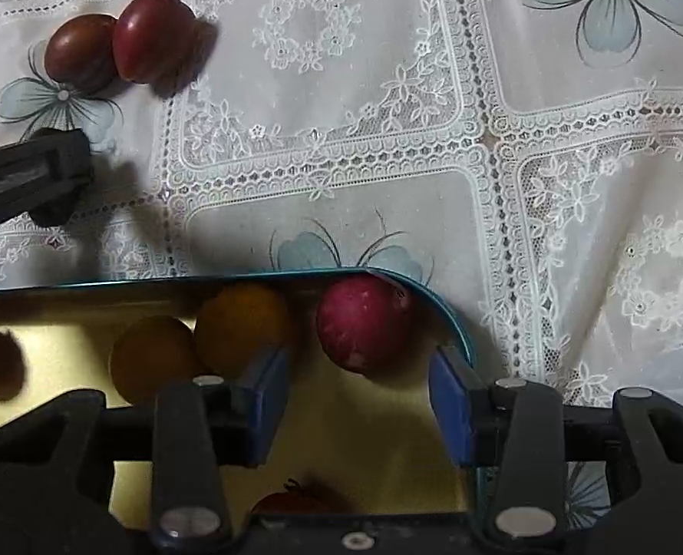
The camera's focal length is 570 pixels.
the spot at (439,183) / the gold tray seen at (41,329) distance	19.3 cm
straight-line distance the spot at (285,496) to the spot at (455,122)	15.4 cm
estimated depth of the gold tray seen at (41,329)	24.4 cm
